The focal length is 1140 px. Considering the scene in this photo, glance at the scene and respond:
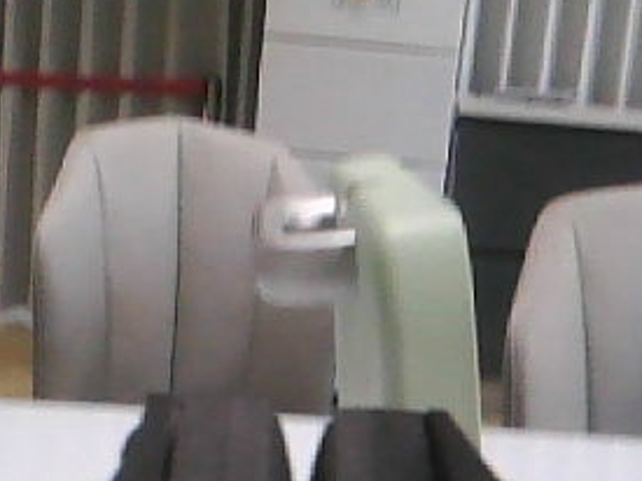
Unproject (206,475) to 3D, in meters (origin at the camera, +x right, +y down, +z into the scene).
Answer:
(-0.010, 0.020, 0.100)

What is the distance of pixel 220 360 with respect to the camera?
5.823 feet

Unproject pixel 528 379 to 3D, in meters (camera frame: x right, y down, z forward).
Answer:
(0.238, 0.159, 1.320)

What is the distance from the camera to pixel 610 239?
1.443 metres

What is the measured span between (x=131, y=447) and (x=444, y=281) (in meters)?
0.248

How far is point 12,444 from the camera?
0.806m

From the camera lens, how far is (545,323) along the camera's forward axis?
134.8cm

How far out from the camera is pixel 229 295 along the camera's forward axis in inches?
69.65

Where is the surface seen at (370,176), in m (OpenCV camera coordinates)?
(0.020, -0.027, 0.474)

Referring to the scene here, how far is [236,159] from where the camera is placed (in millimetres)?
1806

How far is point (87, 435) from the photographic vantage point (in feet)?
2.739

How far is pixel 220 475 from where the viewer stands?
0.329 feet

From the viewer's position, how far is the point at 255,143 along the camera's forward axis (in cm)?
183.5

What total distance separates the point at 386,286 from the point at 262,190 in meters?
1.451
